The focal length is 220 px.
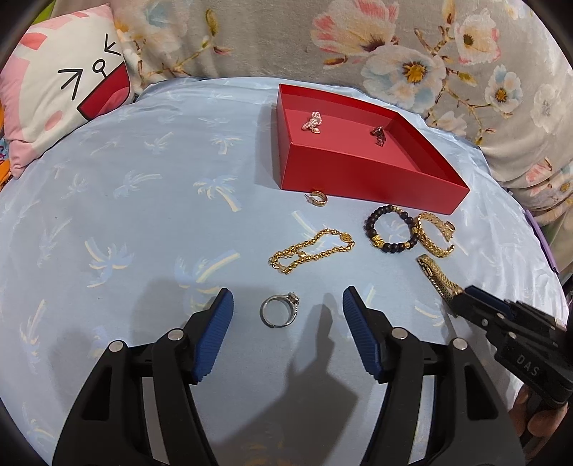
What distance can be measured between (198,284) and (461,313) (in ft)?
0.65

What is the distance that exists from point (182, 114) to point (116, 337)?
0.33 m

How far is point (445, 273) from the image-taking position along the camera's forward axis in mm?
172

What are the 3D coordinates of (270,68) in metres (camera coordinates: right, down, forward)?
(-0.036, -0.377, 0.401)

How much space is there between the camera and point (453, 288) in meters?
0.15

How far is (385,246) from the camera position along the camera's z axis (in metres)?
0.17

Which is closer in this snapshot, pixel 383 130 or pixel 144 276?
pixel 144 276

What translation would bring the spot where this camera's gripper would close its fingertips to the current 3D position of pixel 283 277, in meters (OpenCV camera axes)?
(-0.002, -0.006, 0.011)

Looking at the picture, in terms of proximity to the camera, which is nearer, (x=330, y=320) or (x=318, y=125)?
(x=330, y=320)

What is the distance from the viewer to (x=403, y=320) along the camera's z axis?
5.26 inches

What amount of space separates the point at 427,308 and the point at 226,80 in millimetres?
528

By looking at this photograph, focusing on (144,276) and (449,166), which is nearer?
(144,276)

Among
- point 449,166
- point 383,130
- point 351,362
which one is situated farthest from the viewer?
point 383,130

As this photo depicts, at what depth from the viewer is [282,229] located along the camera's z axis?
170 millimetres

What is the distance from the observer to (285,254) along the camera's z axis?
0.15 metres

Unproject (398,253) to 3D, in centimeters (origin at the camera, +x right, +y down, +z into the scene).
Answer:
(9.9, 1.8, 17.7)

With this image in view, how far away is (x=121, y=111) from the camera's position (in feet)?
0.90

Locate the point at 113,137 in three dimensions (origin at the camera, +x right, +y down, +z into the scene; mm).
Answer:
(-253, -139, 224)

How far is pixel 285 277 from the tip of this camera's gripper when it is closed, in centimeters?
1.3

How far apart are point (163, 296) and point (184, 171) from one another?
13.1cm

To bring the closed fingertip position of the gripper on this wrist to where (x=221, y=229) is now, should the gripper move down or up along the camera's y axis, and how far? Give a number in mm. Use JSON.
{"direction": "up", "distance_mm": 37}

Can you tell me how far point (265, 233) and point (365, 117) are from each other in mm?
342

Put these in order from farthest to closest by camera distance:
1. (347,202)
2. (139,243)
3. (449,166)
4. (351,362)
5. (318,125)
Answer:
1. (318,125)
2. (449,166)
3. (347,202)
4. (139,243)
5. (351,362)

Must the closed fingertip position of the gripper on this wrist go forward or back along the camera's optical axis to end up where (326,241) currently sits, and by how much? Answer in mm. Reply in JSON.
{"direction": "forward", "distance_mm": 40}

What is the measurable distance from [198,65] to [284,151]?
0.41 meters

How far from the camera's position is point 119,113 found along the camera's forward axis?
0.27 meters

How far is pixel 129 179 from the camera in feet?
0.58
